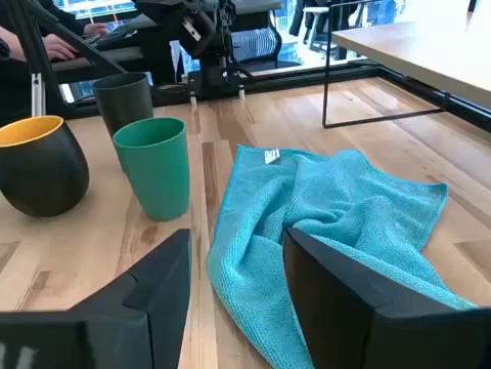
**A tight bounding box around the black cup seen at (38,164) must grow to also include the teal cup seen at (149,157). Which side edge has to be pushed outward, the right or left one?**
Right.

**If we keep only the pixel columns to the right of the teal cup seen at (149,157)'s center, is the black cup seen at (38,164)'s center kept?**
No.

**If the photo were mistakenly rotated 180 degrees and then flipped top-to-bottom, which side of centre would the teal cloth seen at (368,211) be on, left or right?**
Left.

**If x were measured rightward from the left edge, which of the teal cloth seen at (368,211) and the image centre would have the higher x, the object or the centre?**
The object.

